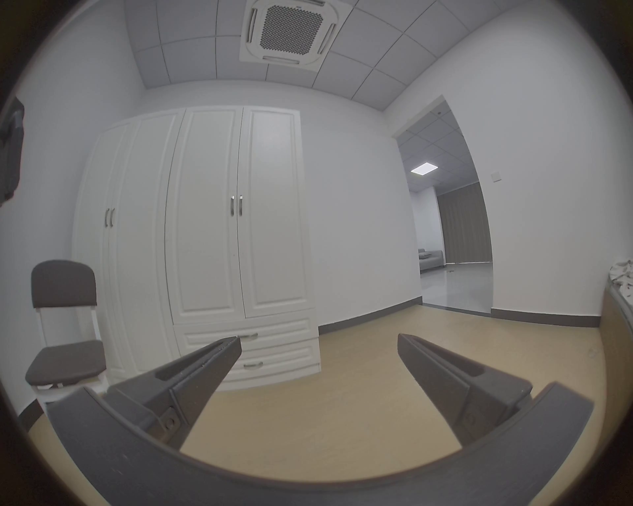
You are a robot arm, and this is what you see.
point (337, 216)/point (299, 296) closer to camera: point (299, 296)
point (406, 268) ↔ point (299, 296) distance (feet): 5.3
point (173, 169) distance from lens (feet): 2.4
line length point (173, 169) to point (337, 350) (feet): 5.4
point (452, 164) depth estimate (feet): 11.3
